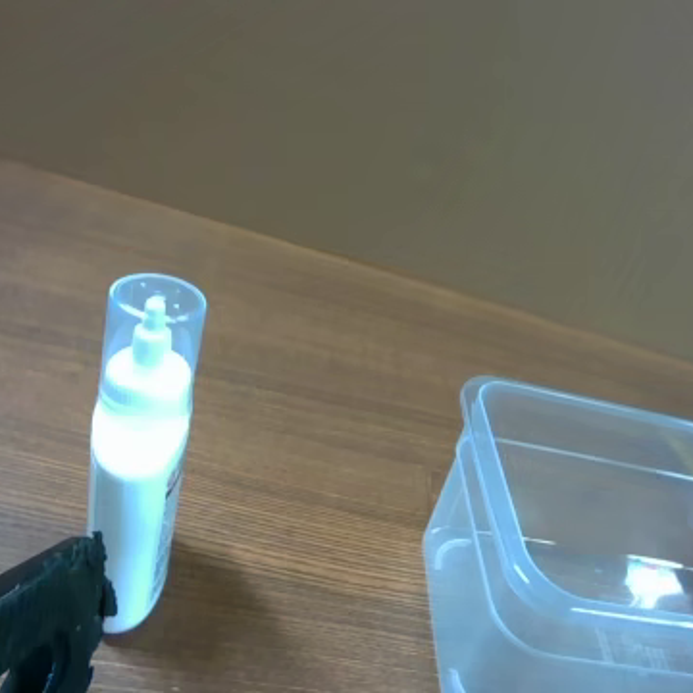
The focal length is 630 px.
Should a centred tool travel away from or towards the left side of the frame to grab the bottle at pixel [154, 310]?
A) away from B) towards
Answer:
B
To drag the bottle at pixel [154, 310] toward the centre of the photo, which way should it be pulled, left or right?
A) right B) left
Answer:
A
